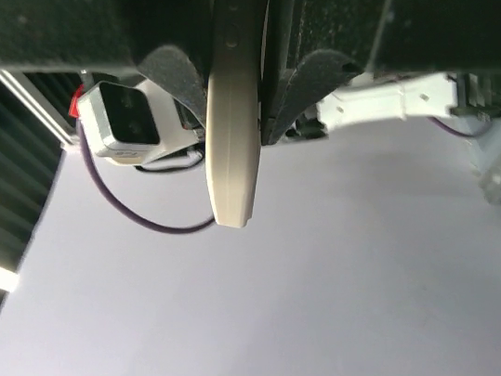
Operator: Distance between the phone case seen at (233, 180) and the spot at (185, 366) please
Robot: 58.6 centimeters.
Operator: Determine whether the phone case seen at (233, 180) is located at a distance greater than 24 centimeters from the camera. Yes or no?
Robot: No.
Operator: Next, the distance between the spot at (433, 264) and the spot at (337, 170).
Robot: 25.4 centimeters.
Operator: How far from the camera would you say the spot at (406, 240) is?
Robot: 67.4 centimeters.
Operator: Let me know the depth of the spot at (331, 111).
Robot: 56.5 centimeters.
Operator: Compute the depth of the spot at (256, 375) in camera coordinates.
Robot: 57.8 centimeters.
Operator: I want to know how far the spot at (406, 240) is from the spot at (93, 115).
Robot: 61.1 centimeters.
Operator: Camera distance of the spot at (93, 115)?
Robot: 21.6 centimeters.
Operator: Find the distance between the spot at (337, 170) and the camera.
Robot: 77.2 centimeters.
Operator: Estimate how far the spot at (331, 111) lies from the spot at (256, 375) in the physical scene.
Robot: 42.9 centimeters.
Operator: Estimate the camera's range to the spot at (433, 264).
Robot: 64.4 centimeters.
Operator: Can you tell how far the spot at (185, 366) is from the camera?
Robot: 59.3 centimeters.
